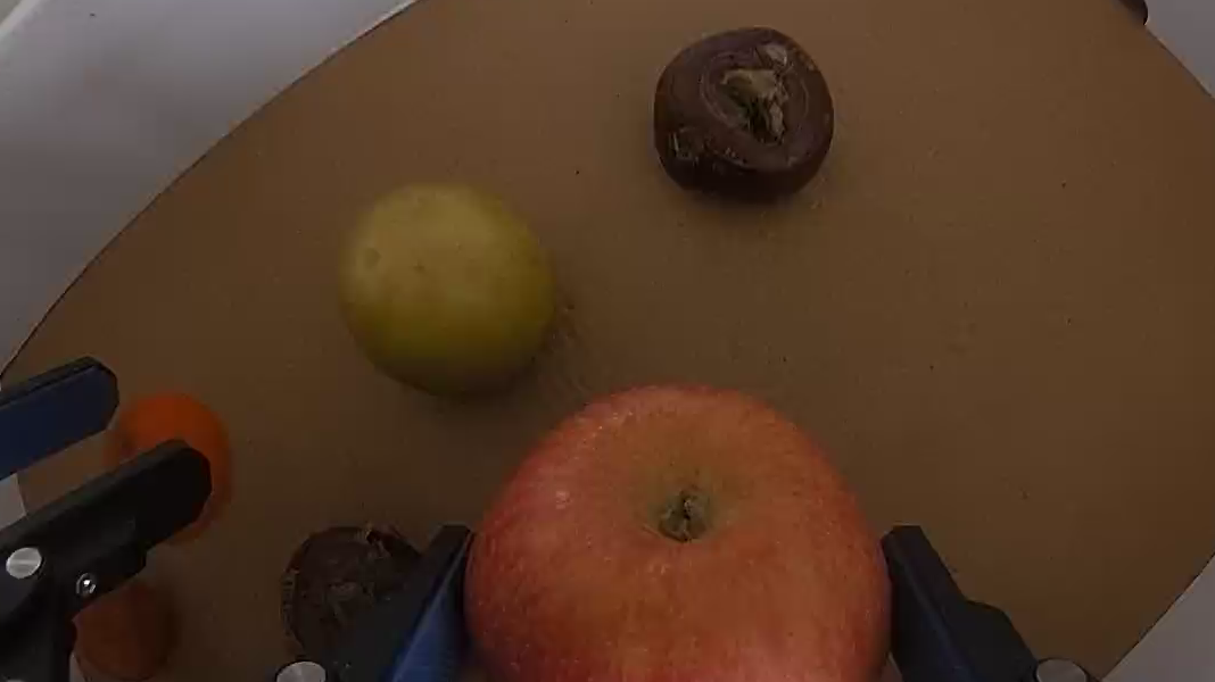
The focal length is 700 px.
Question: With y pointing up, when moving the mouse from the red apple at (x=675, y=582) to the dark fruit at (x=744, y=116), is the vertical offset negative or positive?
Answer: Positive

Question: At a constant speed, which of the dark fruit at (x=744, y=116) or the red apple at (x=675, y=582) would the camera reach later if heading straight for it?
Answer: The dark fruit

